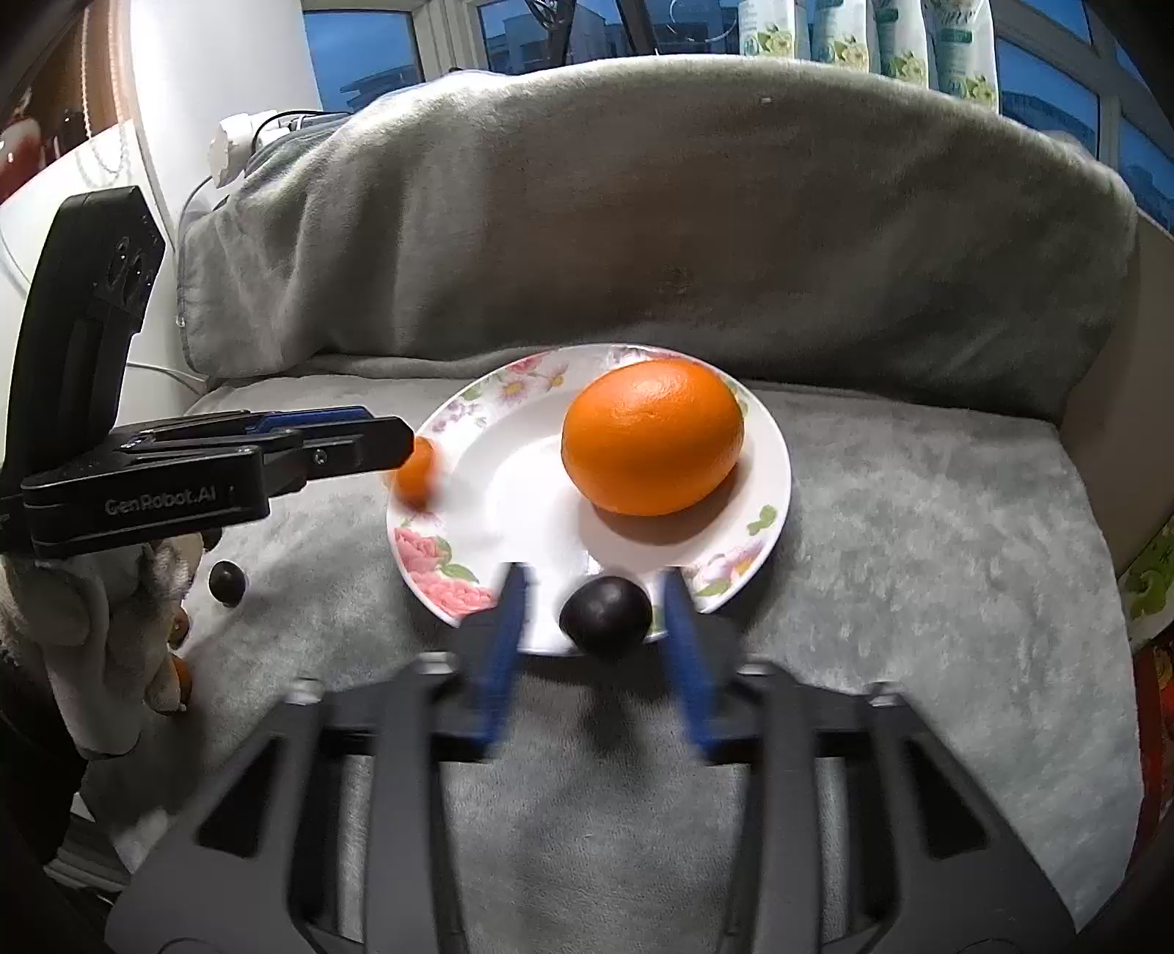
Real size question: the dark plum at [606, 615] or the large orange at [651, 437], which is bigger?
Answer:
The large orange
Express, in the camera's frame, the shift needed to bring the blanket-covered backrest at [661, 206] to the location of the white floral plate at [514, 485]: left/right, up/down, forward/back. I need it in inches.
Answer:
Left: 2.9 in / down: 5.6 in / forward: 0.7 in
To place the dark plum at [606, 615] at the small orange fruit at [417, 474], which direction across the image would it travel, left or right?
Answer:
Left
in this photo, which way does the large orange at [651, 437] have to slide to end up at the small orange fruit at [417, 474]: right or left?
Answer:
Left
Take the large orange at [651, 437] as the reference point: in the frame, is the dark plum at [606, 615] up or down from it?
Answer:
Down
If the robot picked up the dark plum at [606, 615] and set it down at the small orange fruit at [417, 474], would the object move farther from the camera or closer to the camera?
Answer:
Farther
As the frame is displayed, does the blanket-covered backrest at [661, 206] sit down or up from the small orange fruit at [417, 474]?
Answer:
Up
